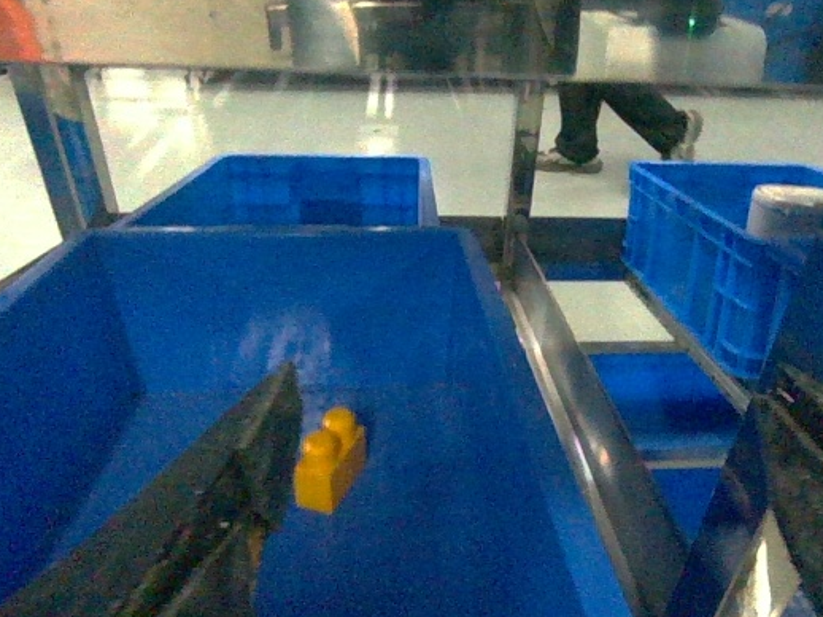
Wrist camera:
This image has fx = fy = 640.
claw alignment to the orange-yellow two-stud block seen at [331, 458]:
0.112 metres left and 0.307 metres down
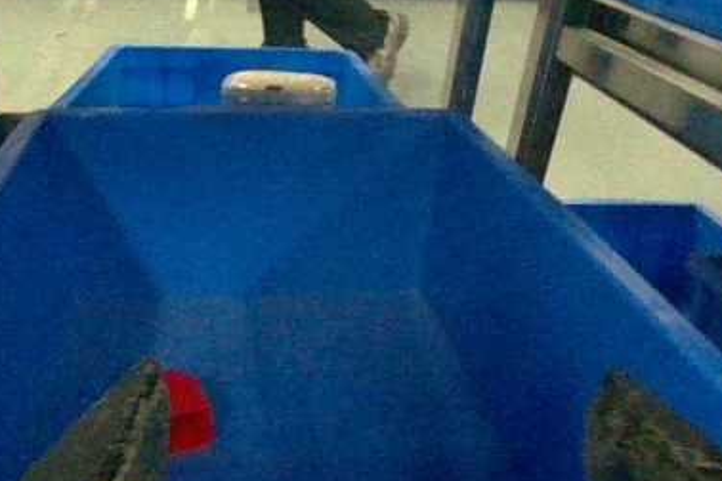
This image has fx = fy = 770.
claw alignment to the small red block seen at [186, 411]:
0.091 metres left and 0.282 metres down
